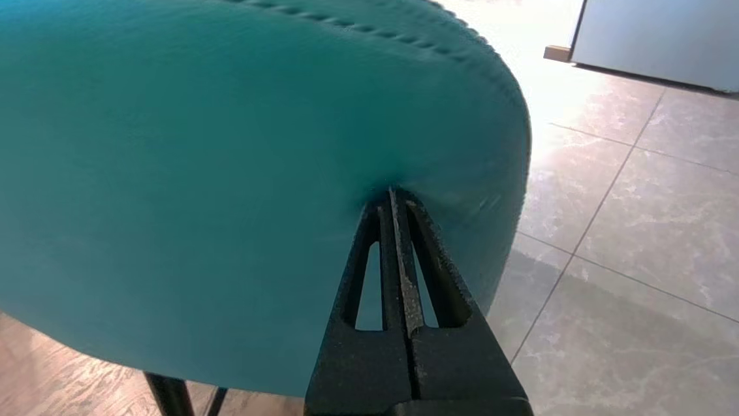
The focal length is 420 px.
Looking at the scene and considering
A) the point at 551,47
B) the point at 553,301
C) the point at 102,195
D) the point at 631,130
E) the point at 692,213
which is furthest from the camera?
the point at 551,47

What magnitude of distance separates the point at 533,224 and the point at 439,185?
45.02 inches

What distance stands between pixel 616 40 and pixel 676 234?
0.99 m

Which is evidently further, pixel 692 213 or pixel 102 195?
pixel 692 213

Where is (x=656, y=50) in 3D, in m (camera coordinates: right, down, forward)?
(1.118, -0.613, 1.687)

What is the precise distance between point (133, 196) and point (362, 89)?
0.272 ft

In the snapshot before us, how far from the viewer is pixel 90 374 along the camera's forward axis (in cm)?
91.8

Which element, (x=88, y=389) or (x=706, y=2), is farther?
(x=706, y=2)

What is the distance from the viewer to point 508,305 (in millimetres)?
993

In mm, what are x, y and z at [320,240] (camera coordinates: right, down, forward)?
(-17, 11, 146)

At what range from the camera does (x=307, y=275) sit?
15.9 cm

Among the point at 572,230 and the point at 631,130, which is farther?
the point at 631,130

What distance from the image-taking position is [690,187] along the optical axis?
49.67 inches

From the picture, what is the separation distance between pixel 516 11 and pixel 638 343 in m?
2.10

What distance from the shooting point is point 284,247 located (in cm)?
15.3

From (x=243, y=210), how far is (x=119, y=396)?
967 millimetres

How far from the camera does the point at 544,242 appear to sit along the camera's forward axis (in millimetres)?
1133

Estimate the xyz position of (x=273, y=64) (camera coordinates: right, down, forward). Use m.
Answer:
(-0.024, -0.036, 0.107)

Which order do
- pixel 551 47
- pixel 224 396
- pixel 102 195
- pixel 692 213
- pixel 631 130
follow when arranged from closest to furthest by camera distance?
pixel 102 195, pixel 224 396, pixel 692 213, pixel 631 130, pixel 551 47

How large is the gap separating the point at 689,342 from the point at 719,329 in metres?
0.08

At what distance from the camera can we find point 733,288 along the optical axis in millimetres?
991

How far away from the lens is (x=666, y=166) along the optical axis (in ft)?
4.38

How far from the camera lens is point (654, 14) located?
5.331 ft
